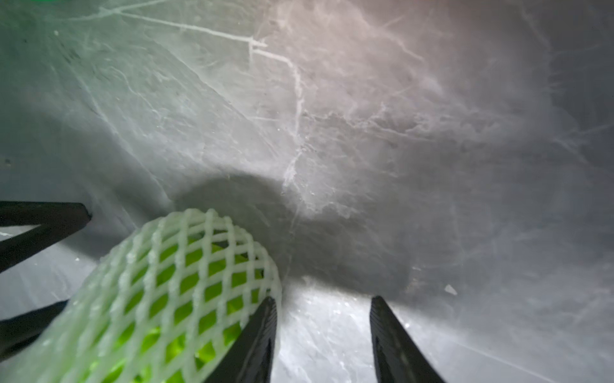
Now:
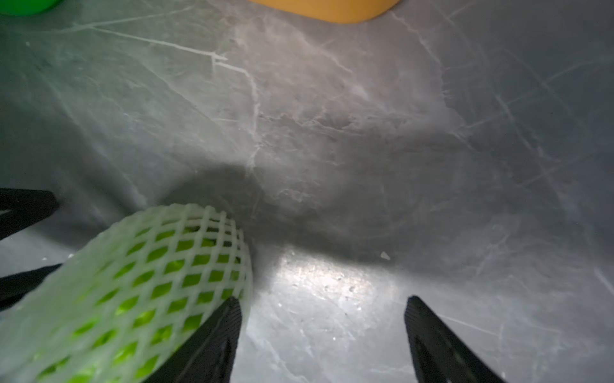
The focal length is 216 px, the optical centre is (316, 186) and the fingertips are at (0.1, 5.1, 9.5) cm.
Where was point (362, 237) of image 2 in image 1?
[422, 265]
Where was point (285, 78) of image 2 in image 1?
[336, 68]
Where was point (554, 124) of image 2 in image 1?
out of view
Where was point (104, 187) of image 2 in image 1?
[133, 192]
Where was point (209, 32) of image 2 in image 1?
[246, 13]
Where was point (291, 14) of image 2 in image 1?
out of view
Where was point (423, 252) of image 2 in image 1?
[502, 289]
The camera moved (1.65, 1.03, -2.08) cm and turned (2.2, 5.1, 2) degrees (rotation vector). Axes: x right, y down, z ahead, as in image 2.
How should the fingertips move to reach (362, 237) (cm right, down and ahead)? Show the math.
In image 1: (422, 265)
Lens distortion: small
With the camera's turn undone = (422, 265) rotated by (-2.2, -5.1, -2) degrees = (403, 268)
Shift in x = 403 - 362 = 41 px
Pixels from centre = 403 - 316 = 87 px
Depth = (focal length * move right - pixels from centre * move ahead) / shift = (216 * 1.65 - 87 * (-2.08)) / 41 = (356.4 - (-180.96)) / 41 = 537.36 / 41 = 13.1 cm
Right of the camera ~ 2.8 cm
Down from the camera ~ 2.9 cm
From the fingertips = (right, down, depth) - fingertips = (2.8, 2.9, 13.1) - (0.1, 5.1, 9.5) = (2.7, -2.2, 3.6) cm
If I closed now, would that point be between the fingertips? no
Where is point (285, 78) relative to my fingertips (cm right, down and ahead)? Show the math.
In image 1: (336, 68)
Lens distortion: small
With the camera's turn undone = (336, 68) rotated by (-2.2, -5.1, -2) degrees = (313, 79)
Shift in x = 313 - 285 = 28 px
Pixels from centre = 313 - 316 = -3 px
Depth = (focal length * move right - pixels from centre * move ahead) / shift = (216 * 1.65 - (-3) * (-2.08)) / 28 = (356.4 - 6.24) / 28 = 350.16 / 28 = 12.5 cm
Right of the camera ~ -1.8 cm
Down from the camera ~ -5.9 cm
From the fingertips = (right, down, depth) - fingertips = (-1.8, -5.9, 12.5) - (0.1, 5.1, 9.5) = (-1.9, -11.0, 3.0) cm
If I closed now, would that point be between the fingertips? no
